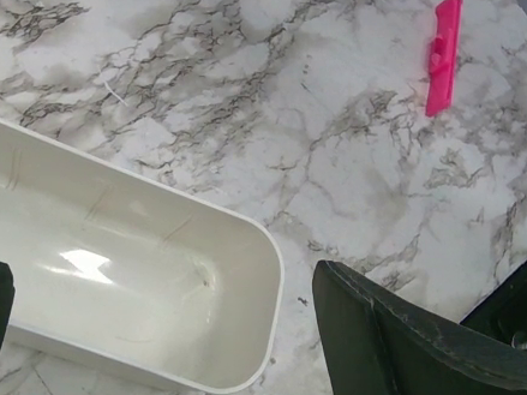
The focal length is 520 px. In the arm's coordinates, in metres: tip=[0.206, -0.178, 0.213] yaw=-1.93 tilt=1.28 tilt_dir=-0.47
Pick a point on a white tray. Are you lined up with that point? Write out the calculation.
White tray: pixel (148, 269)
Going straight down, the gripper lands at: (69, 345)
Gap right in the image ≈ 0.055 m
Gap up in the image ≈ 0.058 m
Image right, in the arm's axes = (cos(yaw), sin(yaw)) = (cos(-1.93), sin(-1.93)) = (-0.352, -0.936)
Image up, in the arm's axes = (-sin(yaw), cos(yaw)) = (0.936, -0.352)
Move = gap right · image right + gap up · image up = 0.055 · (-0.352, -0.936) + 0.058 · (0.936, -0.352) = (0.035, -0.072) m
Goal = tip + move = (0.206, -0.178) + (0.035, -0.072) = (0.241, -0.250) m
Distance to move = √(0.035² + (-0.072)²) = 0.080 m
Lined up (within 0.02 m)? 0.080 ≥ 0.02, so no
